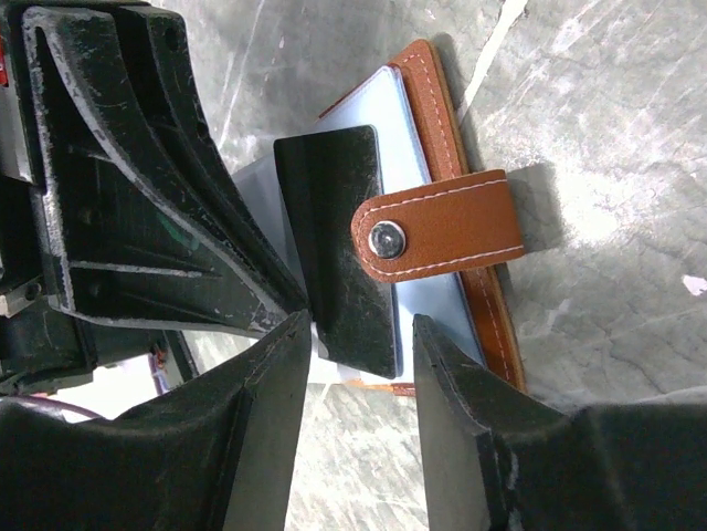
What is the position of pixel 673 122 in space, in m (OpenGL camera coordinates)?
(0.060, 0.027, -0.086)

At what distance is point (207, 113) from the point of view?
28.6 centimetres

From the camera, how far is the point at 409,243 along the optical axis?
0.390ft

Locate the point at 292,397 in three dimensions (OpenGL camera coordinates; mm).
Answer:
(-15, -32, -116)

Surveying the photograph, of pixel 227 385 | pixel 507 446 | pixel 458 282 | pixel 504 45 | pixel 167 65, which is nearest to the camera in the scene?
pixel 507 446

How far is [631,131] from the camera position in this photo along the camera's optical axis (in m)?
0.092

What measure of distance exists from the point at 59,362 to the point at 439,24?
436 mm

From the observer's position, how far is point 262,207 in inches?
8.05

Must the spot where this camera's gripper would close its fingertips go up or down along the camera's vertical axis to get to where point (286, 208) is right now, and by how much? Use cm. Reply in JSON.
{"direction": "up", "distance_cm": 4.0}

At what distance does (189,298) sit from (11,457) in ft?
0.489

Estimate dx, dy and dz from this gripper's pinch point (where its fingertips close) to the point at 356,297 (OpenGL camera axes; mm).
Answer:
(-1, 7, -17)

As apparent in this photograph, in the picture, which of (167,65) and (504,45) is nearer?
(504,45)

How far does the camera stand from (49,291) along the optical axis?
0.172 m

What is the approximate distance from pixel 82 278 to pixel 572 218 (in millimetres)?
158

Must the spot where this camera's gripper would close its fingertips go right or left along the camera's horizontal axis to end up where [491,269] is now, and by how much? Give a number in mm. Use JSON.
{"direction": "right", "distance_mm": 35}

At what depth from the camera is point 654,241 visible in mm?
92

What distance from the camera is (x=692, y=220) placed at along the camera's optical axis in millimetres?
86

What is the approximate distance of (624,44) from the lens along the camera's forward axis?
90mm

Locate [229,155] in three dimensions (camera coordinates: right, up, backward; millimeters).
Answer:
(-69, 61, -271)

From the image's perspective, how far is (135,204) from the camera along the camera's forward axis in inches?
6.46

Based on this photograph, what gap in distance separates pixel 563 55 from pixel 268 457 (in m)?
0.103

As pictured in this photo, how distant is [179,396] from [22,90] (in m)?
0.105

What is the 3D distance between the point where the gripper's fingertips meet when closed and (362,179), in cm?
4.6

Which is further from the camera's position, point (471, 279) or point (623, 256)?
point (471, 279)

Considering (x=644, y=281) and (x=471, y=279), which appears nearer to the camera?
(x=644, y=281)

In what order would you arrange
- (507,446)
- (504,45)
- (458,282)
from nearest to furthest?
(507,446) → (504,45) → (458,282)

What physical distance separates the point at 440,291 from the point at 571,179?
51 millimetres
